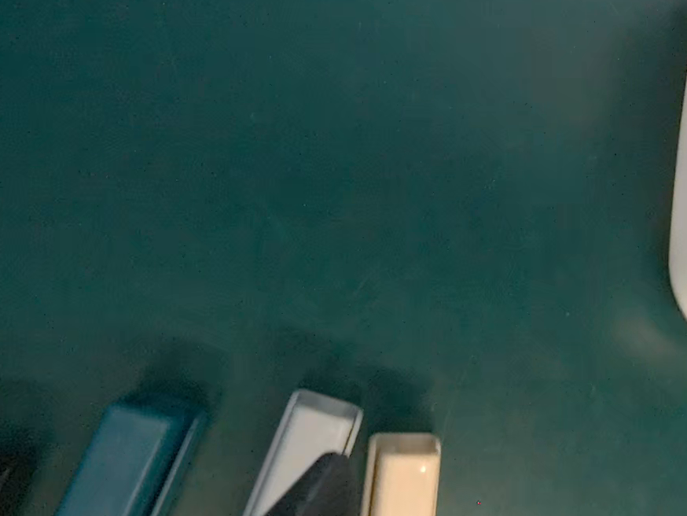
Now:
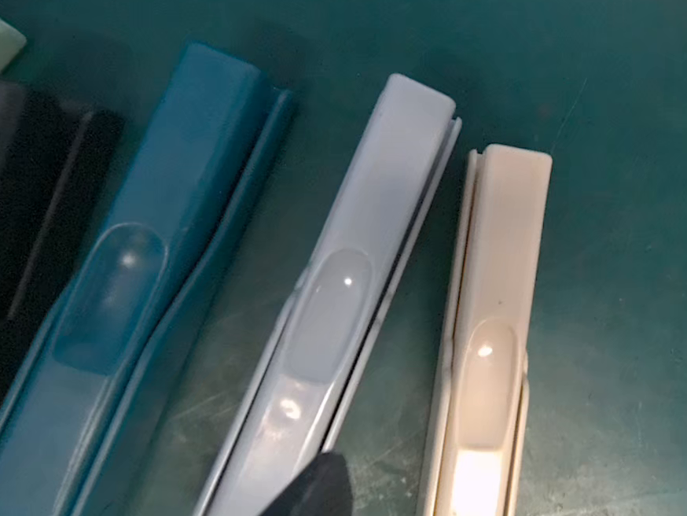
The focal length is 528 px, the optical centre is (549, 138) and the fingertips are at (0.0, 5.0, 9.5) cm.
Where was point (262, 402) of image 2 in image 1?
out of view
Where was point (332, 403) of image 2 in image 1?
out of view
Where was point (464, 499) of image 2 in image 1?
out of view
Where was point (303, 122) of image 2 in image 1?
[216, 428]
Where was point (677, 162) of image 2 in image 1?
[559, 406]
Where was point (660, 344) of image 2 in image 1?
out of view
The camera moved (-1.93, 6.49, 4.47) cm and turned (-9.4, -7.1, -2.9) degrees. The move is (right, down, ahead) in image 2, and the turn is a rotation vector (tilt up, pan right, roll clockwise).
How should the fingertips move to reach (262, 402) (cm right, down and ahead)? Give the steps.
Same point in image 1: out of view, so can't triangulate
Estimated depth ≈ 13.9 cm
Right of the camera ≈ -7.6 cm
Down from the camera ≈ 6.5 cm
From the fingertips = (right, down, depth) - fingertips = (-7.6, 6.5, 13.9) - (0.0, 5.0, 9.5) = (-7.6, 1.5, 4.4) cm
Would closing now pinch that exact spot? no
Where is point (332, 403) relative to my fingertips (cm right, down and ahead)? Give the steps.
Same point in image 1: out of view, so can't triangulate
Estimated depth ≈ 14.4 cm
Right of the camera ≈ -5.9 cm
Down from the camera ≈ 6.8 cm
From the fingertips = (right, down, depth) - fingertips = (-5.9, 6.8, 14.4) - (0.0, 5.0, 9.5) = (-5.9, 1.8, 4.9) cm
Would closing now pinch that exact spot? no
